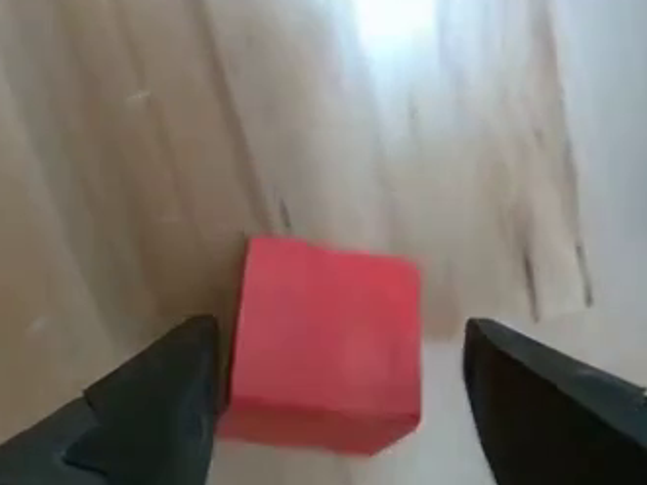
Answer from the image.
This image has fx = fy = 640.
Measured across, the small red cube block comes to 0.03m.
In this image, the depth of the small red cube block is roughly 0.10m.
